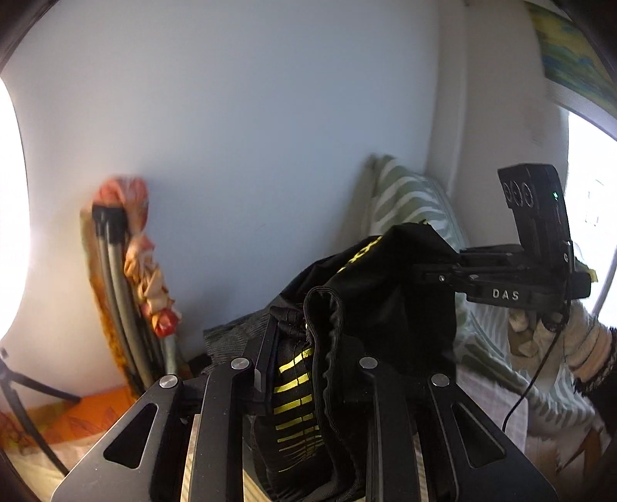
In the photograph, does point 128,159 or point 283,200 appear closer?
point 128,159

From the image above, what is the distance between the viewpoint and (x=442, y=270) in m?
0.145

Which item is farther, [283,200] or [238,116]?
[283,200]

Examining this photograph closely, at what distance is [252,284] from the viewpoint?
0.416 metres

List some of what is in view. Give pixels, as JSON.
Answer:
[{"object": "black pants", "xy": [386, 294]}, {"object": "pale sheet", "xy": [494, 402]}]

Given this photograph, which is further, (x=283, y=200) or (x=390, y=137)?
(x=390, y=137)

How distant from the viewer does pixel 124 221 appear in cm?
18.8

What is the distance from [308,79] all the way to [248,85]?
115 millimetres

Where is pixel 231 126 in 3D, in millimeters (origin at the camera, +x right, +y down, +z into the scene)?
(-104, -184, 291)

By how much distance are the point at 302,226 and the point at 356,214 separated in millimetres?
163

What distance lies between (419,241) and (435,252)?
0.57 inches

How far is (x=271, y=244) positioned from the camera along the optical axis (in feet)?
1.380

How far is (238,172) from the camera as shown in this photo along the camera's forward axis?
0.327 m

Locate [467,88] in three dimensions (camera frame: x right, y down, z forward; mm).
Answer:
(614, -628, 563)

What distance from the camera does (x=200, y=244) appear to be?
320mm

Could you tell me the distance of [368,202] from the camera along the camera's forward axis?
55.5 centimetres

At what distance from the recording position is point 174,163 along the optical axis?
0.829 feet

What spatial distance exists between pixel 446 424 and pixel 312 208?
431mm
